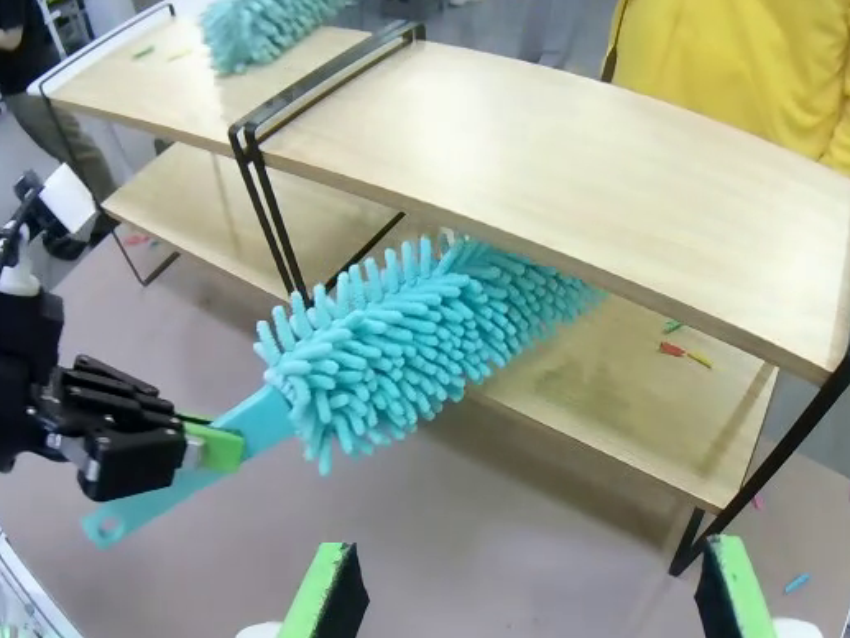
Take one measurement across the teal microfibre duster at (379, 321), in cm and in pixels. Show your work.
Physical span ≈ 10.3 cm
Edge pixels: (345, 272), (440, 408)
Apparent span = √((440 - 345)² + (408 - 272)²) = 166 px
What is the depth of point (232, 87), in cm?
42.7
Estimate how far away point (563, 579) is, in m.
0.56
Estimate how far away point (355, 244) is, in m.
0.57
